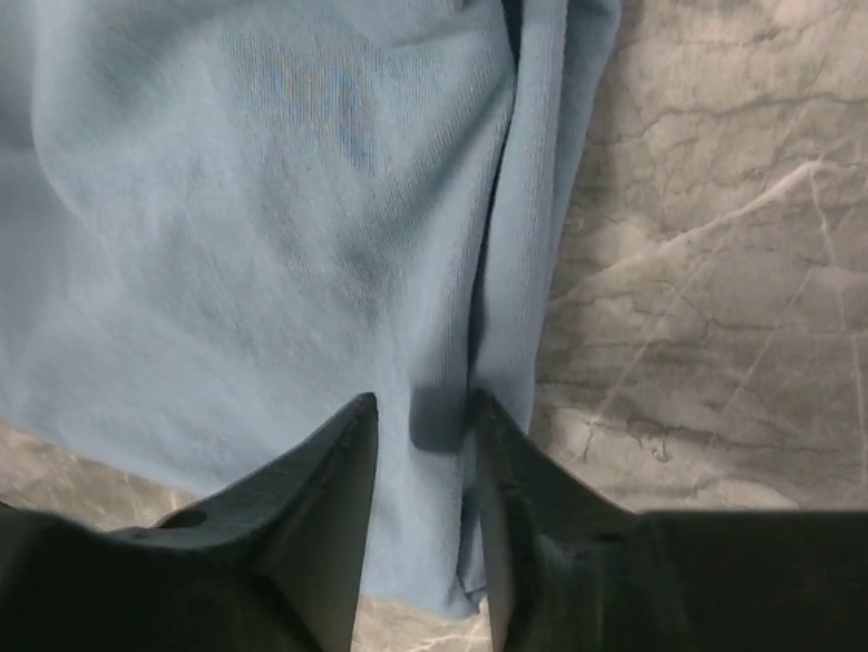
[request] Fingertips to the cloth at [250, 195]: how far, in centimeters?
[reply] 6.4 cm.
